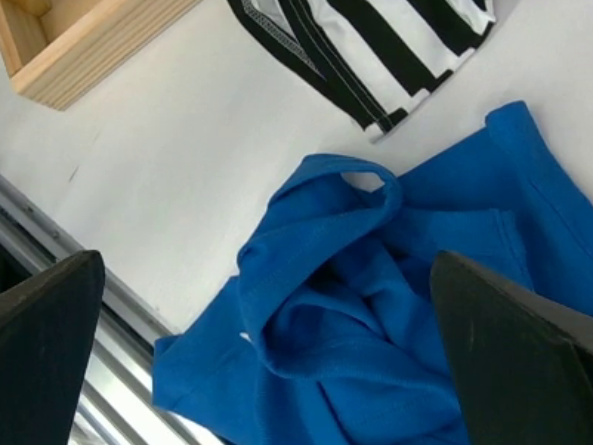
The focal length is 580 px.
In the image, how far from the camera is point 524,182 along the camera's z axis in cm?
32.7

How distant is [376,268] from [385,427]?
0.081 meters

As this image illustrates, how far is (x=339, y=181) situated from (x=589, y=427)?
27.7cm

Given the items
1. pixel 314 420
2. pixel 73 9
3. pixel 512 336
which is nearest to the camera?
pixel 512 336

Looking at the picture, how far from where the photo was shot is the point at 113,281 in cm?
45.1

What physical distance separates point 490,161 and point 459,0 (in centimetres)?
10.5

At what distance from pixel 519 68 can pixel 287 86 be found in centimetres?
15.4

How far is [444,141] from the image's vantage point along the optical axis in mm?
363

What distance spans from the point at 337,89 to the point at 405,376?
19.8 centimetres

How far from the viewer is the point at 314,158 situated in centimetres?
36.6

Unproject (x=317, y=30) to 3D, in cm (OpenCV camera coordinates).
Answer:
(1.4, -13.5, 40.0)

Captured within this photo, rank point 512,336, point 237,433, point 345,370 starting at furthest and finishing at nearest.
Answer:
point 237,433, point 345,370, point 512,336

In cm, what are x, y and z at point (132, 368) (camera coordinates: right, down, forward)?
(-12.2, 10.8, 43.0)

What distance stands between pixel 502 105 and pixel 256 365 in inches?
8.60

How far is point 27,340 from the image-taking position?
10.4 cm

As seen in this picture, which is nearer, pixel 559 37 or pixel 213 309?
pixel 559 37

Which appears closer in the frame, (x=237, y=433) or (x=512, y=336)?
(x=512, y=336)

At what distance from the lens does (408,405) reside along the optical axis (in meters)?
0.295

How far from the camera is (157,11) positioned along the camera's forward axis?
0.438m

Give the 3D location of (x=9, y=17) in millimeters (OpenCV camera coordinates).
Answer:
(-243, -174, 469)

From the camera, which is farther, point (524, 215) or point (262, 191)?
point (262, 191)

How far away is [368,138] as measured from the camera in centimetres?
37.9

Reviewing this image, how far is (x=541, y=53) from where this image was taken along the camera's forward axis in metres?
0.348
